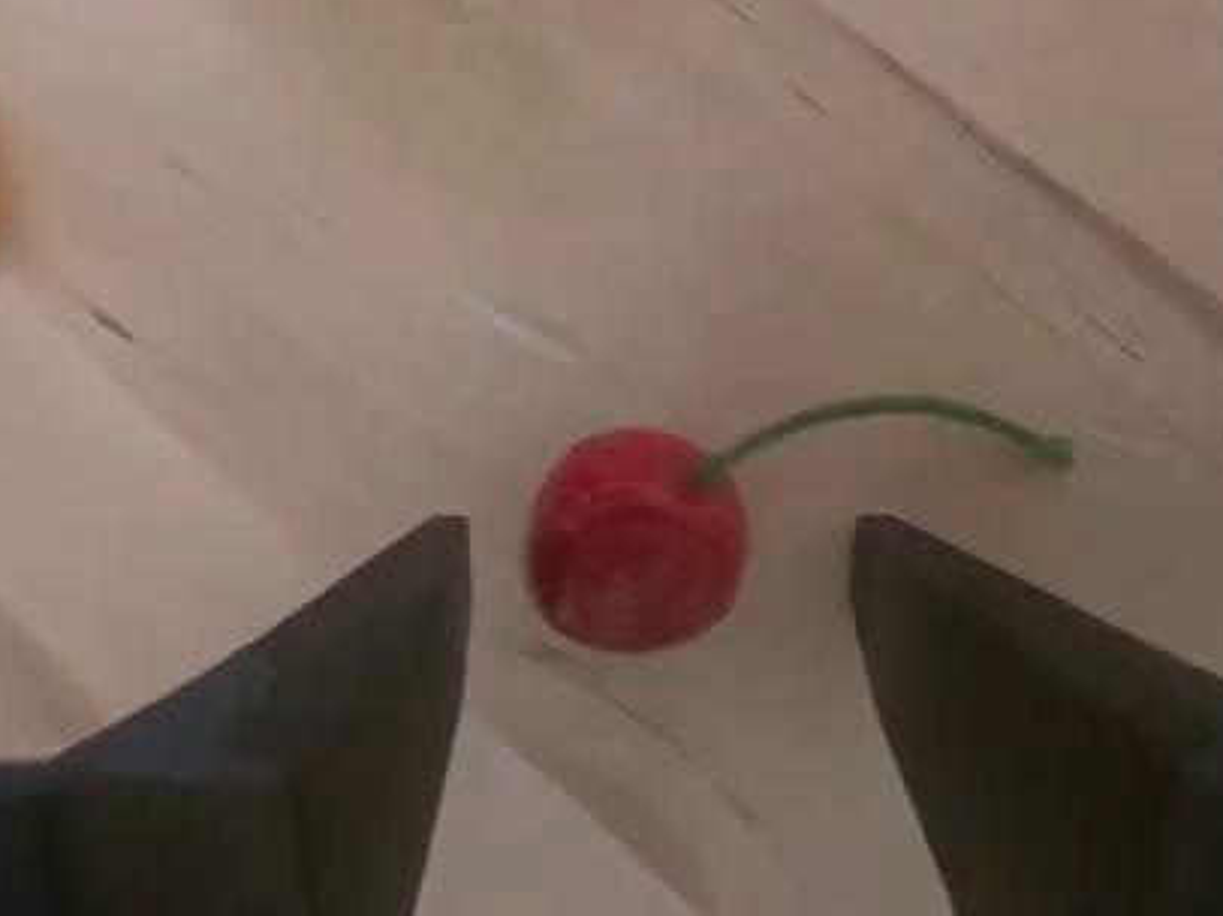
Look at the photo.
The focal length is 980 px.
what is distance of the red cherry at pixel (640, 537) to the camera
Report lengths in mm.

102 millimetres.

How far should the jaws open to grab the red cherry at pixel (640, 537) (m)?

0.02 metres.

